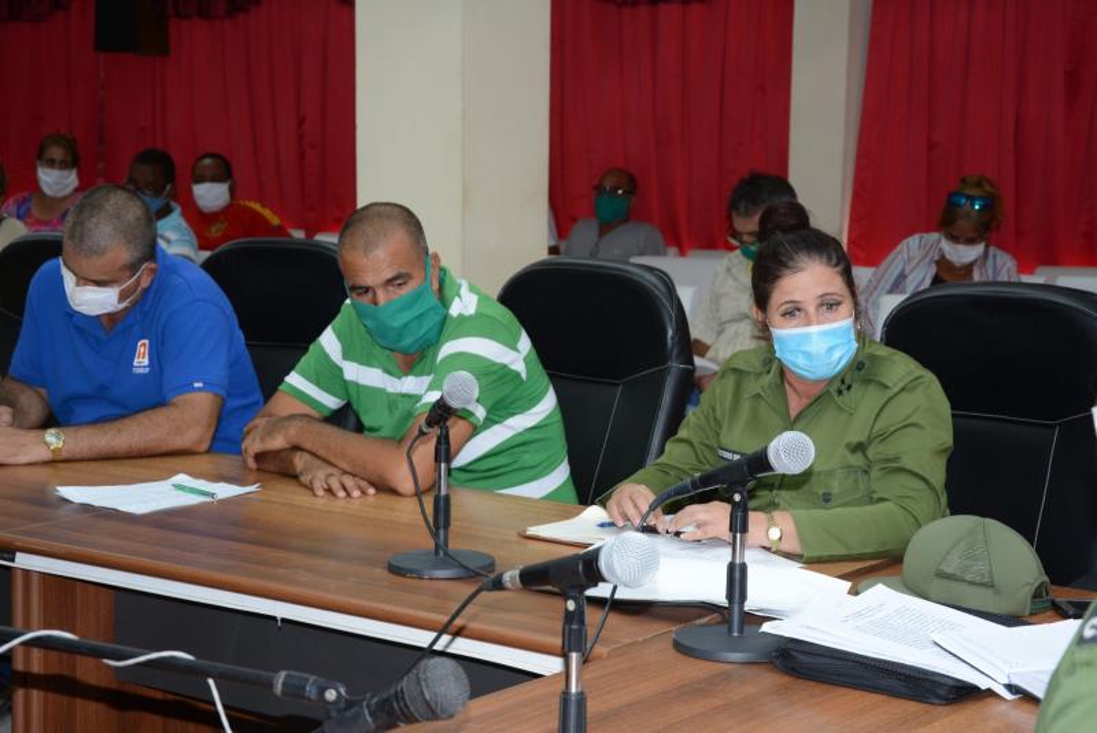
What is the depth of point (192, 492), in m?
2.439
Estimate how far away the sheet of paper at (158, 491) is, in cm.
238.7
